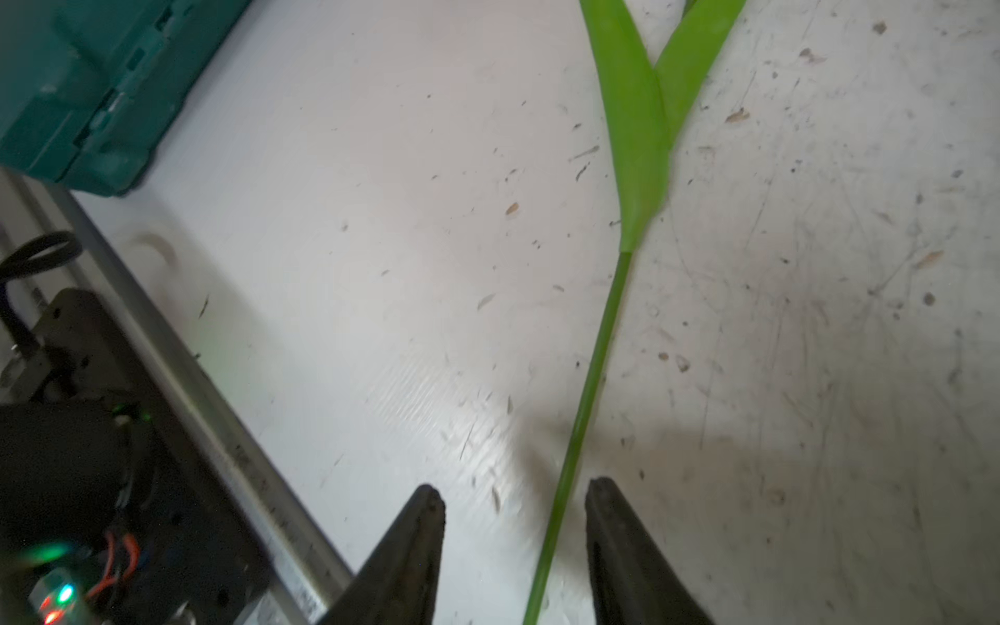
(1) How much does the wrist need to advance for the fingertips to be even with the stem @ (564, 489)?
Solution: 1.0 inches.
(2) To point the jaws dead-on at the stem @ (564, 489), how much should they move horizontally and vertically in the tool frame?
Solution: Right: 0.8 inches; down: 1.1 inches.
